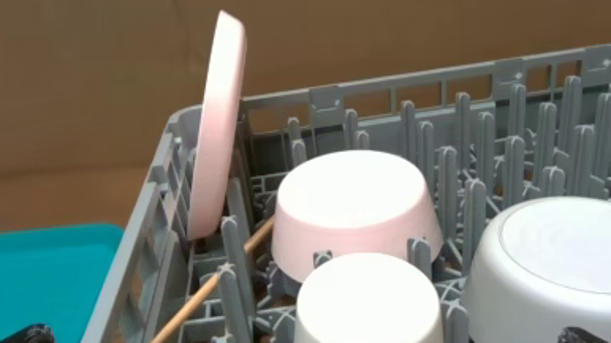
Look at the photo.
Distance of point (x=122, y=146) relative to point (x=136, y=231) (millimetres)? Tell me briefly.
Roughly 375mm in a straight line.

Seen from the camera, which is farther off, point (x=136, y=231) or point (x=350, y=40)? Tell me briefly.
It would be point (x=350, y=40).

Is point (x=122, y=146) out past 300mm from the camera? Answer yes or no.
Yes

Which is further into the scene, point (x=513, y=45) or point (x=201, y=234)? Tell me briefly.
Point (x=513, y=45), I'd say.

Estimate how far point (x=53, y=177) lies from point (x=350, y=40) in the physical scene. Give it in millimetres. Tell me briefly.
I'd say 412mm.

